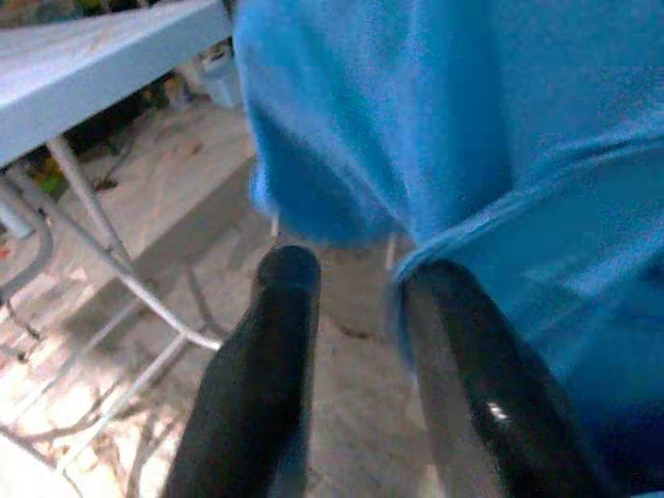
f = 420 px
Query: Compared with the surface at (261, 307), is the surface at (74, 339) closer to the camera?
Result: No.
Query: Tell which is farther away: the surface at (245, 324) or the surface at (380, 43).
Result: The surface at (380, 43).
Query: Is the surface at (97, 449) in excess of 20 inches from the lens?
Result: Yes.
Query: Answer this for the image: the surface at (507, 336) closer to the camera than the surface at (581, 274)?
Result: Yes.
Query: How far would I have to move to get from the surface at (245, 324) to the surface at (97, 449) in a straight line? In inches, please.
Result: ~41.5 inches.
Query: Judging from the image, how far is the surface at (507, 336) from the surface at (261, 307)? In inches, please.
Result: ~1.6 inches.
Query: What's the spatial distance between the surface at (380, 43) and the surface at (581, 274)? In inches, please.
Result: ~2.8 inches.
